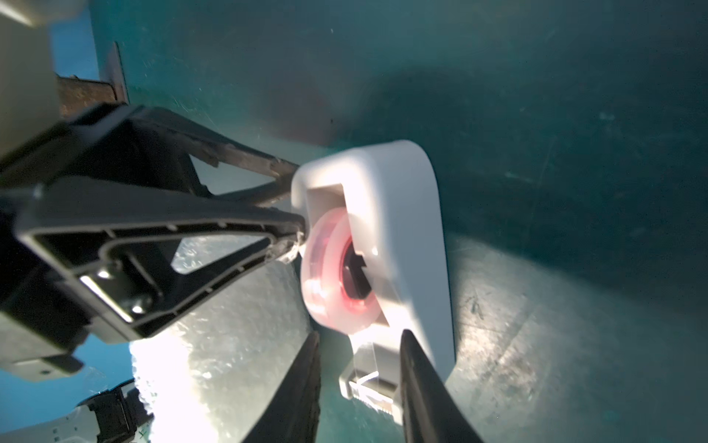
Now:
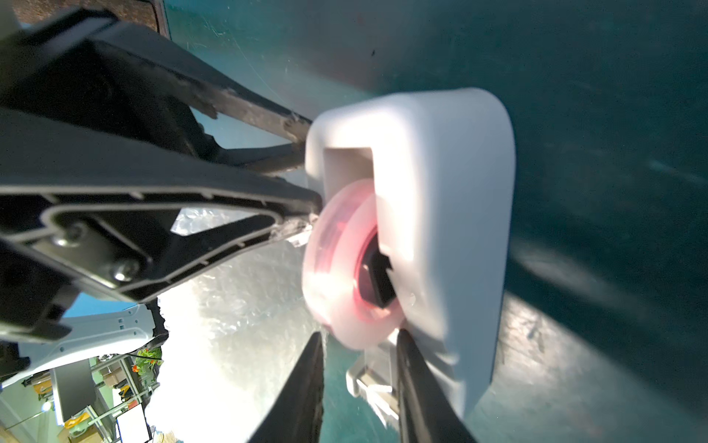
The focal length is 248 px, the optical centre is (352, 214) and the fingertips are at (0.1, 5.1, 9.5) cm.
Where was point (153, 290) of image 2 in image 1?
[159, 325]
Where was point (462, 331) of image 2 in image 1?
[425, 311]
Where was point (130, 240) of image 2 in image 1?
[149, 275]
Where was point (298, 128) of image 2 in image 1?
[280, 167]
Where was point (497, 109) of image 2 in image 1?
[420, 152]
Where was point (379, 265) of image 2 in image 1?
[356, 265]
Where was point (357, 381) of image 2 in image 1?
[349, 383]
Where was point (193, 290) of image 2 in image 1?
[186, 335]
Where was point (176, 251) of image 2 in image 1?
[182, 284]
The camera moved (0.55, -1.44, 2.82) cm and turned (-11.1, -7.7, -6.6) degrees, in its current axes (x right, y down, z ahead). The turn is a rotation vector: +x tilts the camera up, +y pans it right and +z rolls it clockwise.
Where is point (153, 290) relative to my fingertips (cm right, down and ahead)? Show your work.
In image 1: (159, 325)
Lens distortion: small
Corrected for the turn = (159, 325) rotated by (11.1, 7.7, 6.6) degrees = (209, 247)
Disparity in x = 209 − 153 = 56 px
Pixels from centre = 209 − 352 = -143 px
Depth = (focal length × move right − pixels from centre × move ahead) ÷ disparity = (248 × 0.55 − (-143) × 2.82) ÷ 56 = (136.4 − (-403.26)) ÷ 56 = 539.66 ÷ 56 = 9.6 cm
Right of the camera = (x − centre x) × depth ÷ focal length = (153 − 352) × 9.6 ÷ 248 = -7.7 cm
Down from the camera = (y − centre y) × depth ÷ focal length = (290 − 214) × 9.6 ÷ 248 = 2.9 cm
Offset = (right, down, depth) − fingertips = (-7.7, 2.9, 9.6) − (0.1, 5.1, 9.5) = (-7.8, -2.2, 0.1) cm
Between the fingers? no
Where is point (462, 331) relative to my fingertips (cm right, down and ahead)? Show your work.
In image 1: (425, 311)
Lens distortion: small
Corrected for the turn = (425, 311) rotated by (11.1, 7.7, 6.6) degrees = (448, 271)
Disparity in y = 271 − 331 = -60 px
Pixels from centre = 271 − 214 = 57 px
Depth = (focal length × move down − pixels from centre × move ahead) ÷ disparity = (248 × (-1.44) − 57 × 2.82) ÷ (-60) = (-357.12 − 160.74) ÷ (-60) = -517.86 ÷ (-60) = 8.6 cm
Right of the camera ≈ 3.8 cm
Down from the camera ≈ 3.8 cm
Offset = (right, down, depth) − fingertips = (3.8, 3.8, 8.6) − (0.1, 5.1, 9.5) = (3.7, -1.3, -0.9) cm
Between the fingers? maybe
